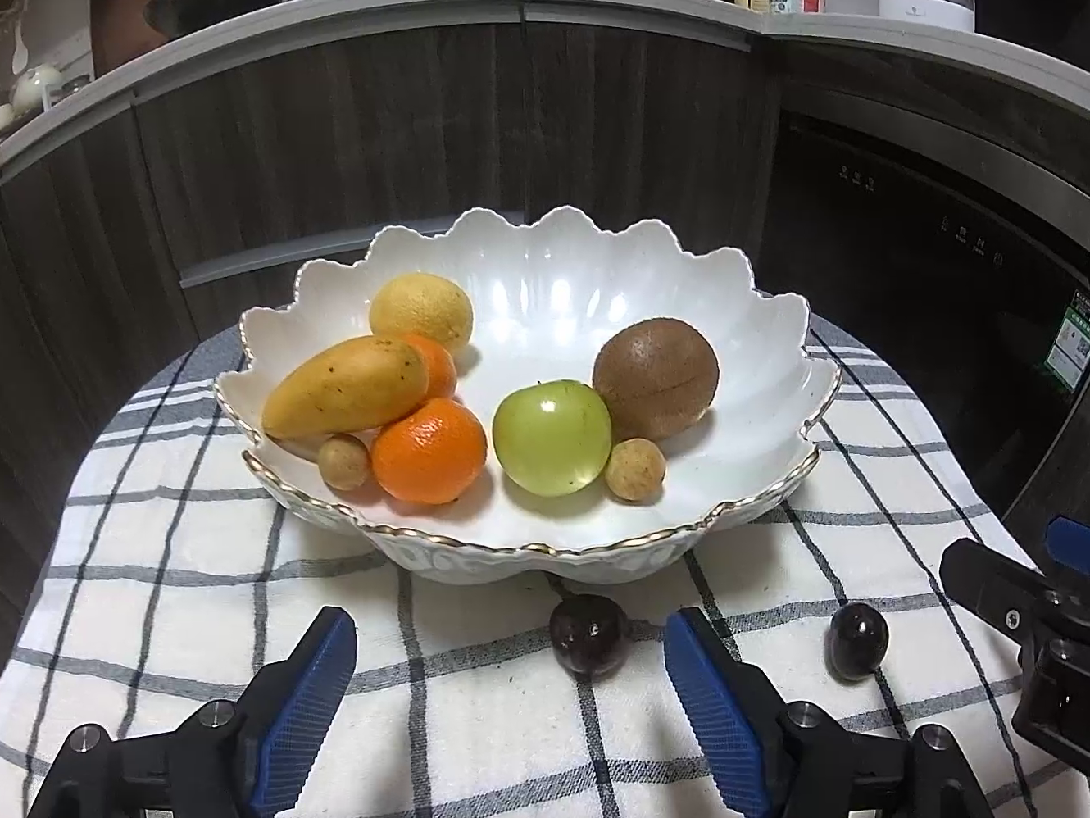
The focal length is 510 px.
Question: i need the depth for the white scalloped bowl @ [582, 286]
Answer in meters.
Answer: It's 0.312 m away.

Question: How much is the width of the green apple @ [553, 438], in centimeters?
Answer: Around 4.6 cm, I'd say.

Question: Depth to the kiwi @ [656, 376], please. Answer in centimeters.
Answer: Approximately 20.1 cm.

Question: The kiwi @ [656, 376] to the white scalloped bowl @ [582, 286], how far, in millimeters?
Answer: 140 mm or so.

